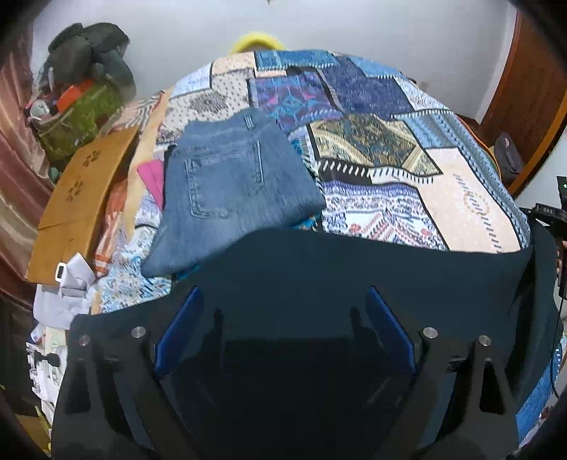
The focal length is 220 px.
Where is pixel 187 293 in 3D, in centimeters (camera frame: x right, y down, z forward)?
(-4.7, 3.2, 9.4)

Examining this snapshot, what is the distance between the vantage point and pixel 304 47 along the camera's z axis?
3.298ft

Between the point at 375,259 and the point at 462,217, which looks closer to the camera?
the point at 375,259

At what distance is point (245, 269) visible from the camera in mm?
171

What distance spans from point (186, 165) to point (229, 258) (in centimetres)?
20.4

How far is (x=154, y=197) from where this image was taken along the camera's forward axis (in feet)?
1.08

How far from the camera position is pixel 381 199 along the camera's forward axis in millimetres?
266

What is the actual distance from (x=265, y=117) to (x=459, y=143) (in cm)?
41.6

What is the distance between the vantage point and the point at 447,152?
0.33m

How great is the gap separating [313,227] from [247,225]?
0.07 meters

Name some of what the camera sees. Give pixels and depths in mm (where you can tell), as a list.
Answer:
- cardboard sheet (78, 197)
- patchwork bed cover (460, 197): 266 mm

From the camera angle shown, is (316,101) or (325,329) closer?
(325,329)

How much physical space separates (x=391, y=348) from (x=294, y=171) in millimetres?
206

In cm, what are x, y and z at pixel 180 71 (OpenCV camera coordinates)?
(-68.1, -102.6, 102.9)

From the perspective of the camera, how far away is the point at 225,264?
0.584 ft

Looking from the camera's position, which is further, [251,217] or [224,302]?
[251,217]

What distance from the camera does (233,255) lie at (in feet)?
0.60

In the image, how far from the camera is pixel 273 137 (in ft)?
0.98
